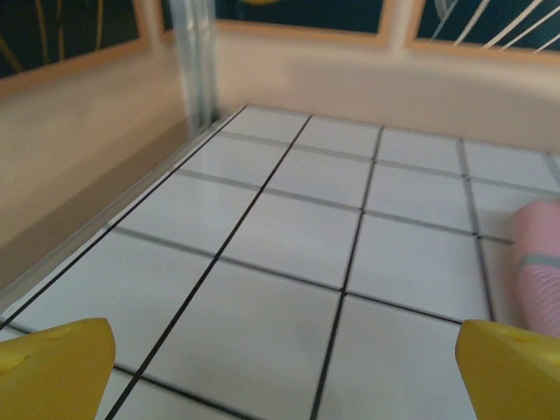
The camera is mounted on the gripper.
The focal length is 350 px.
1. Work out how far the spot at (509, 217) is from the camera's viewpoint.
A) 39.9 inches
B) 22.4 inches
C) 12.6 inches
C
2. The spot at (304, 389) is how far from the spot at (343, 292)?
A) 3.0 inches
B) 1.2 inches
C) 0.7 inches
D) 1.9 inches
A
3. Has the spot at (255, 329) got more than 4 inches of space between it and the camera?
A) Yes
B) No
A
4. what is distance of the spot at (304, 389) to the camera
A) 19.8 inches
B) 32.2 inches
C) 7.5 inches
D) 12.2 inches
C
